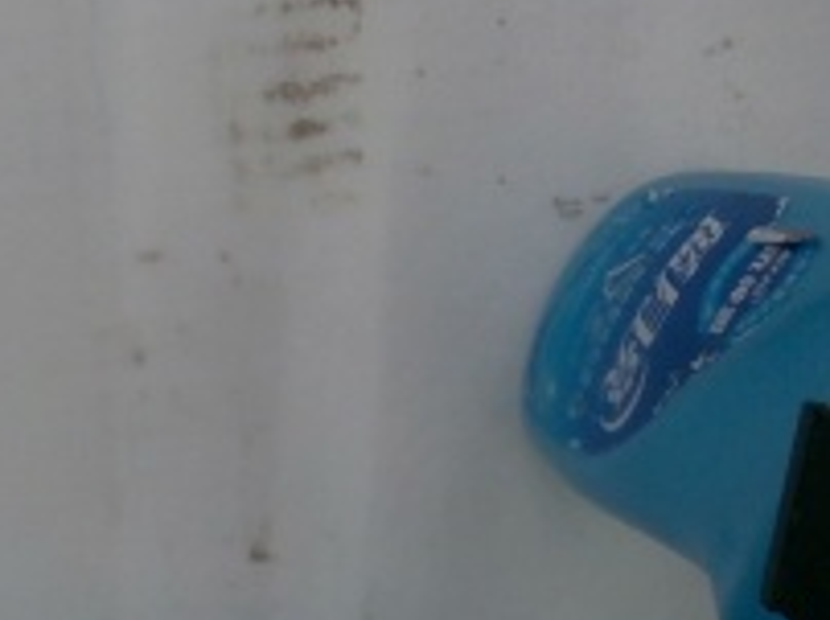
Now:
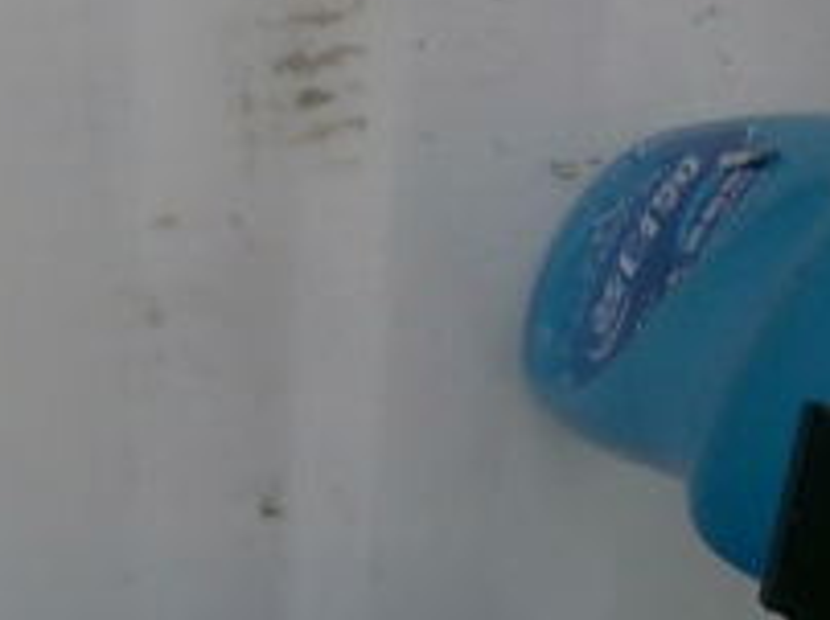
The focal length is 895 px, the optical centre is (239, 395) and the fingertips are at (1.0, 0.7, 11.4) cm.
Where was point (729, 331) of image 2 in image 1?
[765, 442]
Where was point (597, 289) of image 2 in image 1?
[609, 352]
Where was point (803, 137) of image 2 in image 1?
out of view
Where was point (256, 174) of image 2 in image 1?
[246, 208]
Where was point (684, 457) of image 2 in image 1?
[709, 553]
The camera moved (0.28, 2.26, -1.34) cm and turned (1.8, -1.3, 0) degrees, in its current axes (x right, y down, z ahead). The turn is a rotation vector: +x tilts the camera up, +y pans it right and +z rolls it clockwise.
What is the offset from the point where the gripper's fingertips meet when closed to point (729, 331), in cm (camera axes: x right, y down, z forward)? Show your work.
Same point in image 1: (765, 442)
Lens distortion: small
Corrected for the turn = (765, 442) rotated by (-1.8, 1.3, 0) degrees = (794, 471)
Shift in y = 471 - 331 = 140 px
Pixels from centre = 471 - 395 = 76 px
Depth = (focal length * move down - pixels from centre * move ahead) / shift = (895 * 2.26 - 76 * (-1.34)) / 140 = (2022.7 - (-101.84)) / 140 = 2124.54 / 140 = 15.2 cm
Right of the camera = (x - centre x) * depth / focal length = (729 - 239) * 15.2 / 895 = 8.3 cm
Down from the camera = (y - centre y) * depth / focal length = (331 - 395) * 15.2 / 895 = -1.1 cm
From the fingertips = (right, down, depth) - fingertips = (8.3, -1.1, 15.2) - (1.0, 0.7, 11.4) = (7.3, -1.8, 3.8) cm
Between the fingers? no
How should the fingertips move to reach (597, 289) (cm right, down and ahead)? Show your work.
Same point in image 1: (609, 352)
Lens distortion: small
Corrected for the turn = (609, 352) rotated by (-1.8, 1.3, 0) degrees = (633, 380)
Shift in y = 380 - 289 = 91 px
Pixels from centre = 380 - 395 = -15 px
Depth = (focal length * move down - pixels from centre * move ahead) / shift = (895 * 2.26 - (-15) * (-1.34)) / 91 = (2022.7 - 20.1) / 91 = 2002.6 / 91 = 22.0 cm
Right of the camera = (x - centre x) * depth / focal length = (597 - 239) * 22.0 / 895 = 8.8 cm
Down from the camera = (y - centre y) * depth / focal length = (289 - 395) * 22.0 / 895 = -2.6 cm
From the fingertips = (right, down, depth) - fingertips = (8.8, -2.6, 22.0) - (1.0, 0.7, 11.4) = (7.8, -3.3, 10.6) cm
Between the fingers? no
